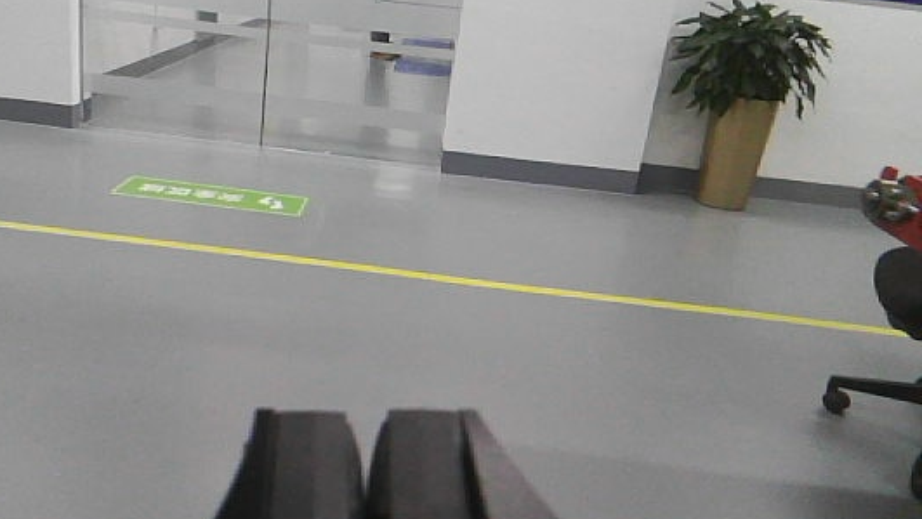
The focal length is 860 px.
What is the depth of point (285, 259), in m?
2.844
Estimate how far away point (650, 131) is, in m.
4.228
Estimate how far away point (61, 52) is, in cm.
416.6
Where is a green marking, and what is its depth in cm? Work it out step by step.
Position in the image: (141, 188)
Opposite edges: (119, 184), (304, 207)
Size in the image = sqrt((304 - 119)^2 + (207 - 184)^2) = 186 px
Actual size ≈ 75.0 cm
Depth = focal length * actual size / size in the image = 860 * 75.0 / 186 = 346.8 cm
